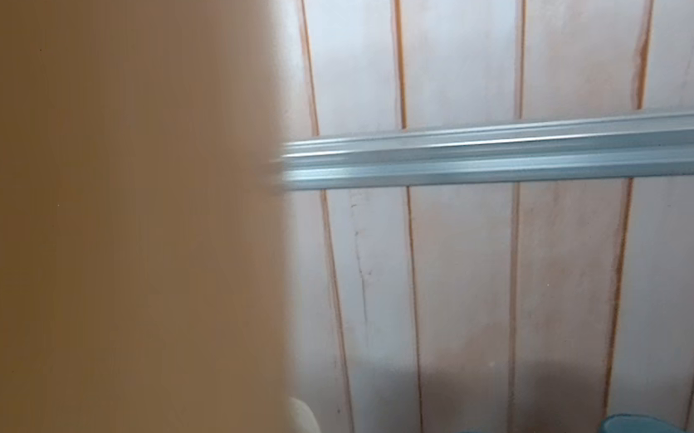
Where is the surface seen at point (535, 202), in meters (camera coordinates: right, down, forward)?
(0.131, -0.010, 0.494)

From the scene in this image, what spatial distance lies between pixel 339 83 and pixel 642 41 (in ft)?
0.62

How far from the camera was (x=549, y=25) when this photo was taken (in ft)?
1.42

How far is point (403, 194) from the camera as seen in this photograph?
50.8 cm

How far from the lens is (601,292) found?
51.9 centimetres

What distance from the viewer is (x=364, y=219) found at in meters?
0.52

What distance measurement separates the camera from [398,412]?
613 millimetres

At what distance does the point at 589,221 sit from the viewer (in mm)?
494

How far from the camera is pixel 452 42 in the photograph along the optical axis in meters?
0.45

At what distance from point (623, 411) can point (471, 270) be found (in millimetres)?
161

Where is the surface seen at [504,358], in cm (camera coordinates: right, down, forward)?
(12.5, 11.6, 56.4)

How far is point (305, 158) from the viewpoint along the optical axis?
0.47m

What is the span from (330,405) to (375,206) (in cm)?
23.0

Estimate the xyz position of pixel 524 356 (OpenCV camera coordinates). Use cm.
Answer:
(13.9, 11.1, 55.8)

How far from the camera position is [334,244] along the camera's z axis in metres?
0.54
